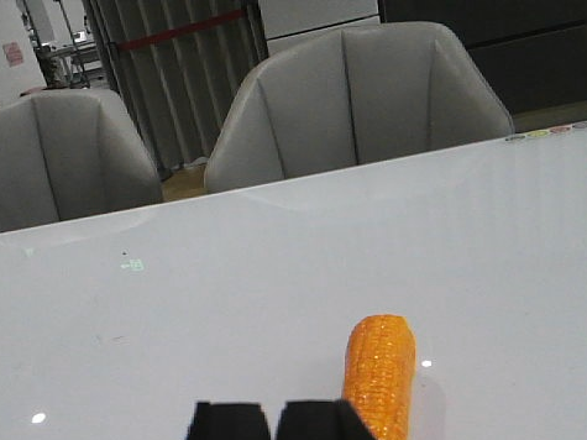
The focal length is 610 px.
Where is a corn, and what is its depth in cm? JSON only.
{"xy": [382, 346], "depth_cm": 38.1}
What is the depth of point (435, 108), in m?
0.972
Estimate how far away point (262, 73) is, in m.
1.028
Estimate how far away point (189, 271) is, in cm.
66.6
